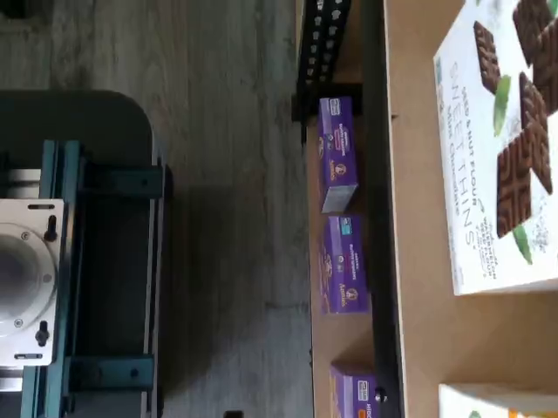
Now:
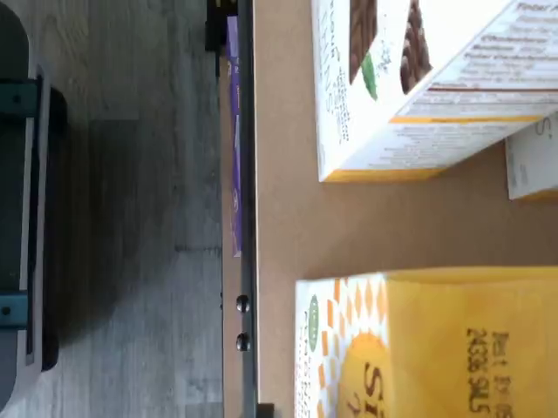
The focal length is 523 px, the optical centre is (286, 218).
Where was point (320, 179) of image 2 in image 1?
[456, 293]
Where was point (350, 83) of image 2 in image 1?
[499, 236]
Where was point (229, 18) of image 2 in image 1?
[323, 99]
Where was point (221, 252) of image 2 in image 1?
[308, 310]
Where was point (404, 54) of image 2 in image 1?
out of view
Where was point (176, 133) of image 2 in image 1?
[266, 197]
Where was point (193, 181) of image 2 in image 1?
[281, 242]
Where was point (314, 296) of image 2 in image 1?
[475, 412]
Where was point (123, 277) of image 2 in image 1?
[218, 333]
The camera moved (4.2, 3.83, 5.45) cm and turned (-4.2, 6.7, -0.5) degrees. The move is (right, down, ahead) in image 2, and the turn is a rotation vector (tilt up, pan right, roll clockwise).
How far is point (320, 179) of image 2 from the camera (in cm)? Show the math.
Same point in image 1: (456, 293)
Lens distortion: small
With the camera's turn undone = (456, 293) rotated by (4.2, -6.7, 0.5) degrees = (389, 254)
Shift in y = 254 - 179 = 75 px
Pixels from centre = 254 - 218 = 36 px
Depth = (focal length * move down - pixels from centre * move ahead) / shift = (523 * 3.83 - 36 * 5.45) / 75 = (2003.09 - 196.2) / 75 = 1806.89 / 75 = 24.1 cm
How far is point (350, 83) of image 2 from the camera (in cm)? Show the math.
Same point in image 1: (499, 236)
Lens distortion: small
With the camera's turn undone = (499, 236) rotated by (4.2, -6.7, 0.5) degrees = (431, 199)
Shift in y = 199 - 83 = 116 px
Pixels from centre = 199 - 218 = -19 px
Depth = (focal length * move down - pixels from centre * move ahead) / shift = (523 * 3.83 - (-19) * 5.45) / 116 = (2003.09 - (-103.55)) / 116 = 2106.64 / 116 = 18.2 cm
